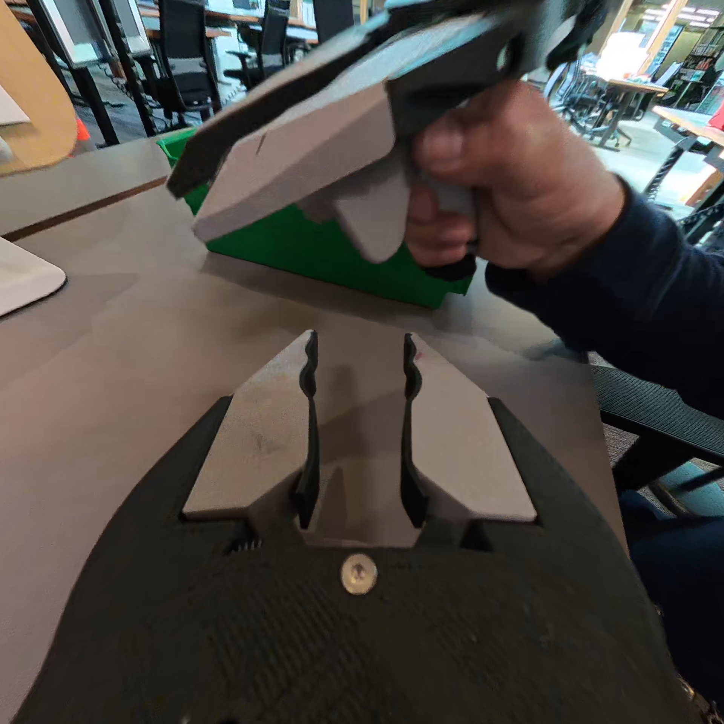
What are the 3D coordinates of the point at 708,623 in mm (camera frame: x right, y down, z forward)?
(236, 178, 207)

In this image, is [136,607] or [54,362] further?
[54,362]

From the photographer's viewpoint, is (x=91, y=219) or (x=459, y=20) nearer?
(x=459, y=20)

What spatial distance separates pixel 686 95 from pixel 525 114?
7.554 metres

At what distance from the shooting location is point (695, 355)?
215 millimetres

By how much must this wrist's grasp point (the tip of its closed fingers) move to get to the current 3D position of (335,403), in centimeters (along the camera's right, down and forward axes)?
(-1.9, 4.6, 7.4)

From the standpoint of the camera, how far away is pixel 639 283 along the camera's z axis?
0.595 feet

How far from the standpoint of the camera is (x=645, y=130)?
488.3cm

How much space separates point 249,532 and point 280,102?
14.6cm

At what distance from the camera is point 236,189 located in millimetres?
85

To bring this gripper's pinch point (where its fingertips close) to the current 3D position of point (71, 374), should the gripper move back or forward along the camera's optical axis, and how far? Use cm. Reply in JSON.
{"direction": "forward", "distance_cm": 6.6}

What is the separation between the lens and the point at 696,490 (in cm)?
100.6

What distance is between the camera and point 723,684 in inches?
7.19

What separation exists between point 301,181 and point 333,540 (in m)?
0.170

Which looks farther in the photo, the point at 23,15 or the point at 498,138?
the point at 23,15

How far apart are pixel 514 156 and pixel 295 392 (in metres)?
0.116

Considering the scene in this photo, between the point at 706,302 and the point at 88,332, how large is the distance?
0.445m

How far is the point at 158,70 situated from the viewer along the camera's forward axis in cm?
226.9

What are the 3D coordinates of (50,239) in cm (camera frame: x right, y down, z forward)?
(-33.1, -13.0, 32.2)

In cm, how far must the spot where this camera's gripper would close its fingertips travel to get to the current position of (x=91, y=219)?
41.0

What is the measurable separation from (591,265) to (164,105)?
321.1cm

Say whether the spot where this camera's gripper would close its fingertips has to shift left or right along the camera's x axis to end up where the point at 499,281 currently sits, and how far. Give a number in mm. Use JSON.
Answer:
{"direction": "right", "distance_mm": 105}

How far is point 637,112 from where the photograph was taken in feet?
14.728

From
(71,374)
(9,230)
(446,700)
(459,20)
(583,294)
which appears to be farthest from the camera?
(9,230)

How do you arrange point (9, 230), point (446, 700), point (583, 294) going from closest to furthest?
point (446, 700) < point (583, 294) < point (9, 230)

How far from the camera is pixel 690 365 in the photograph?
22.2 cm

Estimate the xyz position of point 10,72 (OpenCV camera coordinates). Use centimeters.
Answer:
(-23.6, -19.5, 20.4)
